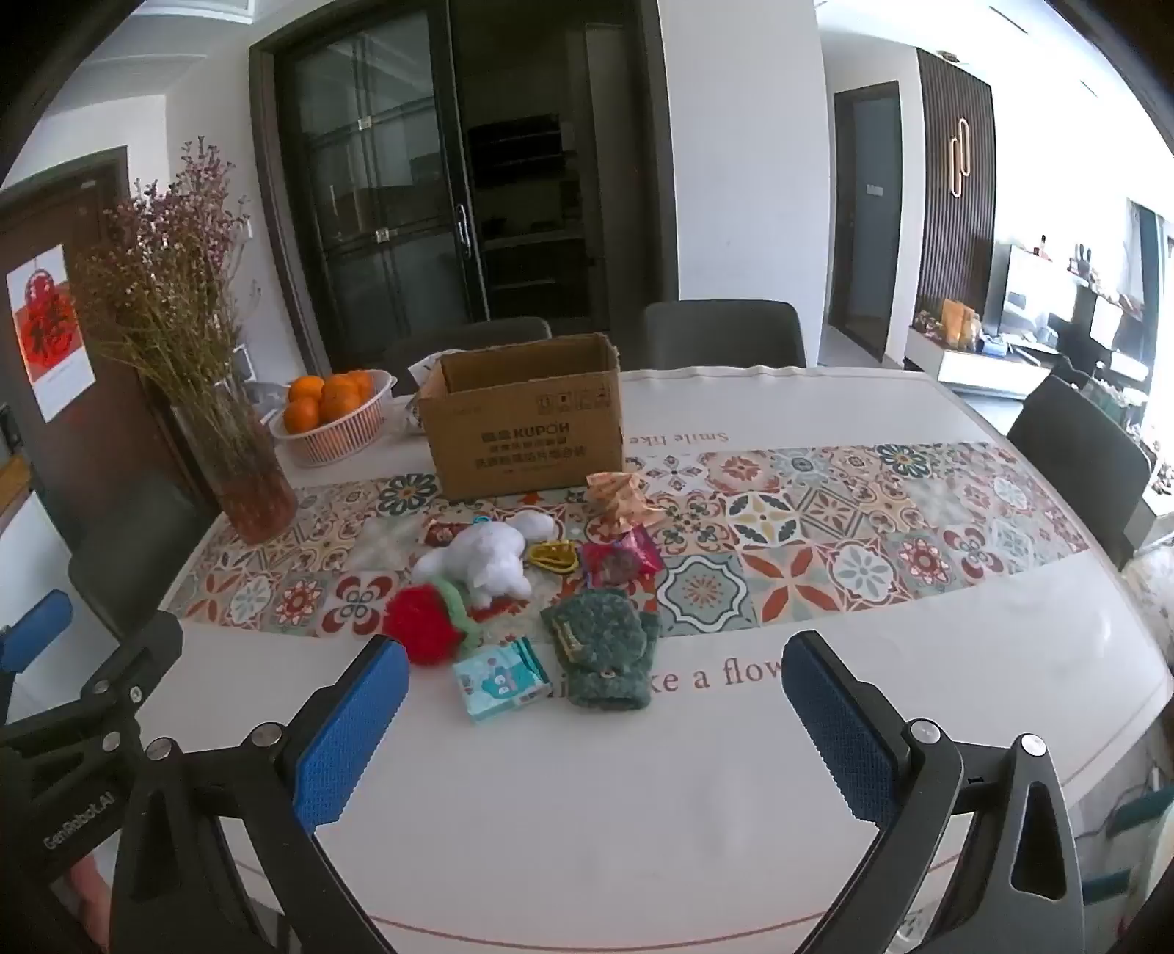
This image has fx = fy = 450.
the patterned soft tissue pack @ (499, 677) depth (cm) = 34.3
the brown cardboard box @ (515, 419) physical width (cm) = 22.8
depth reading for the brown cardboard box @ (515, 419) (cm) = 50.1
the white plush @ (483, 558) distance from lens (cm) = 41.0
